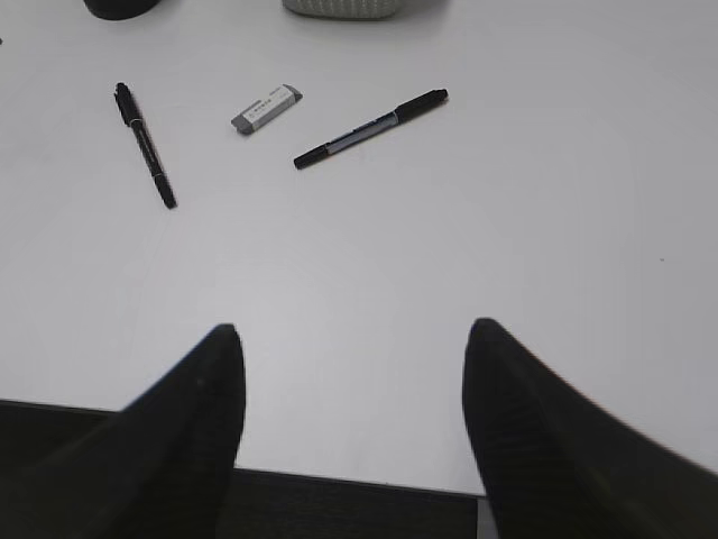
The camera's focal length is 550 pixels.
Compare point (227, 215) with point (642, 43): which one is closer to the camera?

point (227, 215)

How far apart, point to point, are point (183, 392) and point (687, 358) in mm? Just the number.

337

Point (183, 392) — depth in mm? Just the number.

88

